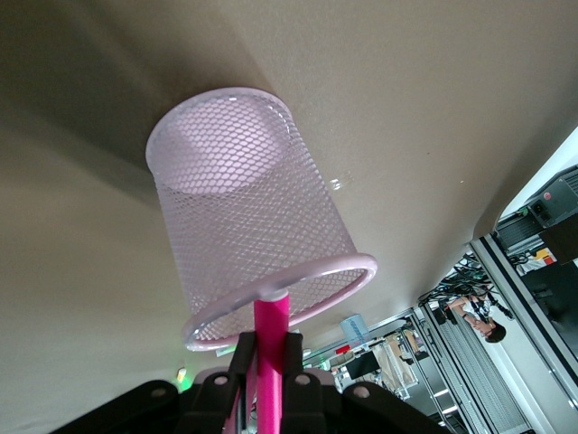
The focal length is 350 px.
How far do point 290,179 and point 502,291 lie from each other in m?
0.711

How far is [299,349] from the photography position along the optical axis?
5.67 inches

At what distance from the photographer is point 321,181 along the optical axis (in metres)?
0.163

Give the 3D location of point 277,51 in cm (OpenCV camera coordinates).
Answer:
(-0.6, -7.6, 15.6)

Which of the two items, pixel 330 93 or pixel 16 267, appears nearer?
pixel 330 93

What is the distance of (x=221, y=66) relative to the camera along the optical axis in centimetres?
15.1

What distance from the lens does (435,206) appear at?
17.86 inches

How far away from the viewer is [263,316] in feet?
0.467

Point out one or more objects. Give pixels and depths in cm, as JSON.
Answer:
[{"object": "barrel", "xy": [251, 208], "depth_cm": 13.9}]

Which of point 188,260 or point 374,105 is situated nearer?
point 188,260

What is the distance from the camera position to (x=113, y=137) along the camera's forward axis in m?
0.163

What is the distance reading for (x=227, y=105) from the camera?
16.1 cm

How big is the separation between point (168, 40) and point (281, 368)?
0.139 m

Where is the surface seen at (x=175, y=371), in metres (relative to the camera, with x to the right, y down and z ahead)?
(-0.264, 0.341, 0.790)

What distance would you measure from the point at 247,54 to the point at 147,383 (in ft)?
0.436

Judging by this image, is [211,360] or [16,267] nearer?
[16,267]

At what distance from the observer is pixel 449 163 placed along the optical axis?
34.3 centimetres

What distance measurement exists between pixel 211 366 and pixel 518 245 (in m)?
0.811
